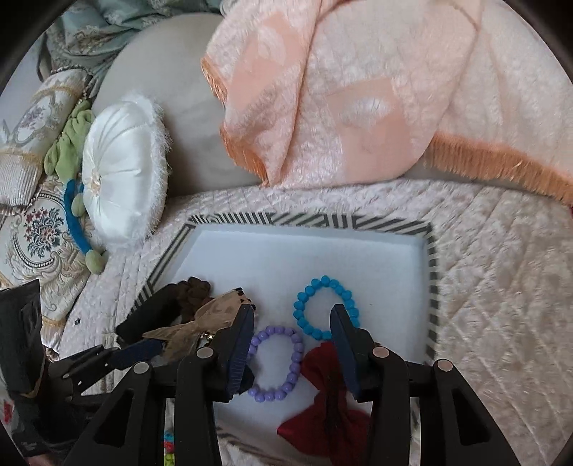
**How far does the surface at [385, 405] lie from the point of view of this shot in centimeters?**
5.0 cm

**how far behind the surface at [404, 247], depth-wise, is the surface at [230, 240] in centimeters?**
9.8 cm

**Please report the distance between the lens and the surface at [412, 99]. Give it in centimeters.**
17.7 cm

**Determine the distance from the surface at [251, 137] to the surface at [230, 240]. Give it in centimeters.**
16.3 cm

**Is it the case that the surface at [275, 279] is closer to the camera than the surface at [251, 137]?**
Yes

